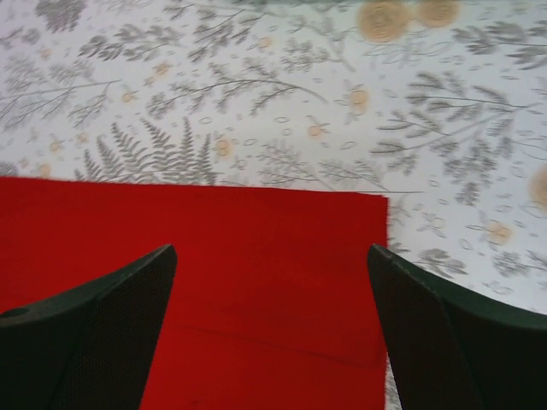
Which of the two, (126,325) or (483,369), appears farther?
(126,325)

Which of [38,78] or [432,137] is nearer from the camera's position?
[432,137]

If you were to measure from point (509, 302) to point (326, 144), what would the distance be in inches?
6.81

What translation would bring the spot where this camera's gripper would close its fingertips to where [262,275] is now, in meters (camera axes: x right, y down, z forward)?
(-0.007, 0.034, 0.117)

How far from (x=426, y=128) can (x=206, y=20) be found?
0.210 m

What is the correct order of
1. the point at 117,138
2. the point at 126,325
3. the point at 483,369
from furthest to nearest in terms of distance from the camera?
1. the point at 117,138
2. the point at 126,325
3. the point at 483,369

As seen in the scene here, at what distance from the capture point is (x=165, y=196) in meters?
0.287

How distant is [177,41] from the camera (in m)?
0.300

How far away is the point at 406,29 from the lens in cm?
25.9

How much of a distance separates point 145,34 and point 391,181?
256 millimetres

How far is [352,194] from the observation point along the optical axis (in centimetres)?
25.8

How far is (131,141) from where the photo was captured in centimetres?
30.3

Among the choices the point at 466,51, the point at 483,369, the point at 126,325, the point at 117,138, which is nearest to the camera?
the point at 483,369

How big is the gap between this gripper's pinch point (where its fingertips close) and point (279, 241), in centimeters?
11.8

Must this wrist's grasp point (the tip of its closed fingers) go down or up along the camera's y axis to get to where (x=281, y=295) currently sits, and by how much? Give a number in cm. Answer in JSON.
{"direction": "down", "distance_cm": 4.8}

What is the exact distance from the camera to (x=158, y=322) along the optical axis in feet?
0.413

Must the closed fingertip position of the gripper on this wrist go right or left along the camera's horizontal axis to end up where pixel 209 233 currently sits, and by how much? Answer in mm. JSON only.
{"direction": "left", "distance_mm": 51}

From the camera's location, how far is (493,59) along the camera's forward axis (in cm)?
24.4

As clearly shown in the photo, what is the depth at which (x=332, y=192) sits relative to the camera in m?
0.262

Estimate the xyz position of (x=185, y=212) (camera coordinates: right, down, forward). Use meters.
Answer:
(-0.074, 0.003, 0.282)

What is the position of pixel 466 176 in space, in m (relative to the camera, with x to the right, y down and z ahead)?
(0.140, -0.024, 0.243)

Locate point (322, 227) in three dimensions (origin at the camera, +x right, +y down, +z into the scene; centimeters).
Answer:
(3.8, 1.5, 26.0)

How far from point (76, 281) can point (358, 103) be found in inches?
11.14

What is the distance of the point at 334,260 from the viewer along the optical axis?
25.5cm

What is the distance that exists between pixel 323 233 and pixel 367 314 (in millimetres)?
67

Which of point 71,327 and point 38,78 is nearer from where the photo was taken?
point 71,327

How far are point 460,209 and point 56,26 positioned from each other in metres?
0.405
